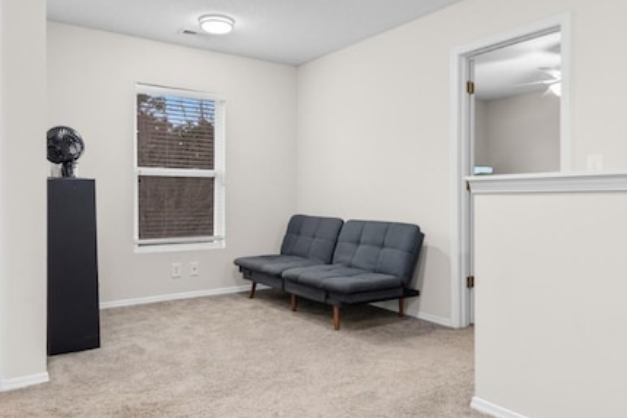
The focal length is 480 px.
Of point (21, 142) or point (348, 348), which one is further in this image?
point (348, 348)

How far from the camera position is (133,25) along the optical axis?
4203mm

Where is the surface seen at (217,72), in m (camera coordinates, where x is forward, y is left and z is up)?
(5.01, 1.01, 1.43)

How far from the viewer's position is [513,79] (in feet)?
20.9

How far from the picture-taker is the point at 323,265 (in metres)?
4.43

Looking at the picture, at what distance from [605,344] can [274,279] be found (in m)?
2.83

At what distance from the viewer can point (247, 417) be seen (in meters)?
2.25

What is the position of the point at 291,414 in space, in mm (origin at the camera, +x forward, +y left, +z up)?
(2290, 104, -953)

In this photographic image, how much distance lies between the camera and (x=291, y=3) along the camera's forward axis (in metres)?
3.75

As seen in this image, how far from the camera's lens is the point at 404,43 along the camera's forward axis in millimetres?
4230

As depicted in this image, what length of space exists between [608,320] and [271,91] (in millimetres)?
4246

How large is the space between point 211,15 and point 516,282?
316 cm

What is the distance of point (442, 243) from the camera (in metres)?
3.97

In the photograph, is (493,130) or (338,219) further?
(493,130)

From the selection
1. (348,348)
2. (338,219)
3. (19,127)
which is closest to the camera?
(19,127)

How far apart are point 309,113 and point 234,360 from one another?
315cm

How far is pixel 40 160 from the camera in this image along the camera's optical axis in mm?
2584

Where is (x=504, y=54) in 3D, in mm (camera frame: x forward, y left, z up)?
(5207, -2063, 1668)

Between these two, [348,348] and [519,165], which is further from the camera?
[519,165]

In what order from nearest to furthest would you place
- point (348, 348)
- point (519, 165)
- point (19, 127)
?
1. point (19, 127)
2. point (348, 348)
3. point (519, 165)

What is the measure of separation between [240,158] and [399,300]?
2.25 m

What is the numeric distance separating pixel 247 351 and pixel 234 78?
3042mm

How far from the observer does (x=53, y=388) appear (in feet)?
8.35
